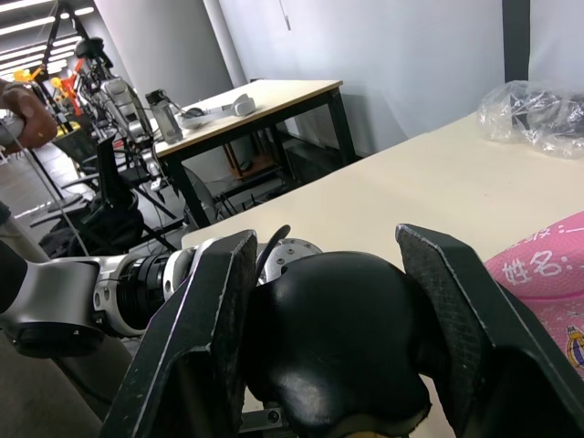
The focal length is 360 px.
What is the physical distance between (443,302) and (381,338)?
14 mm

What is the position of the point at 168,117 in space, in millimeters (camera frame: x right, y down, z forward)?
(-429, -341, 1233)

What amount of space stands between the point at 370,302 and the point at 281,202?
652mm

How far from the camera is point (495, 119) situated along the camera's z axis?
2.115 feet

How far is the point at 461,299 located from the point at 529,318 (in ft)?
0.04

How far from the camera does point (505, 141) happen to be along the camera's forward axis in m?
0.64

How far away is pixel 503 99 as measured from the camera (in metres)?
0.63

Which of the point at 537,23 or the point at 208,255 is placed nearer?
the point at 208,255

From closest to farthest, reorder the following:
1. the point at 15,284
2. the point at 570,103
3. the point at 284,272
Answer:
the point at 284,272, the point at 15,284, the point at 570,103

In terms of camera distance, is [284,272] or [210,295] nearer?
[210,295]

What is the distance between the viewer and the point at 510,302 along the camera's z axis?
0.202 ft

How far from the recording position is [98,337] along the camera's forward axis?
0.30 metres

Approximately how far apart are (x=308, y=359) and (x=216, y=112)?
1.40m

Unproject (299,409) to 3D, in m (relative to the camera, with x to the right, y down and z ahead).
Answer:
(0.001, 0.034, 0.062)

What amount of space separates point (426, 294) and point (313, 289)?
25mm

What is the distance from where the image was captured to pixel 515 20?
31.83 inches

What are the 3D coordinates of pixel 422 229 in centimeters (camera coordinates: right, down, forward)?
(3.2, 0.3, 8.8)

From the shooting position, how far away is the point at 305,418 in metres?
0.06

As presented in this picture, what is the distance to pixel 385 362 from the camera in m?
0.06

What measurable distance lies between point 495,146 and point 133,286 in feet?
2.10

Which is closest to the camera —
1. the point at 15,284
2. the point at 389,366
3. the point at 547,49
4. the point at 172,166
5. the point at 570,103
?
the point at 389,366

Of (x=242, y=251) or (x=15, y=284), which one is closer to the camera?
(x=242, y=251)

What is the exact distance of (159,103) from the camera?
120.7 centimetres
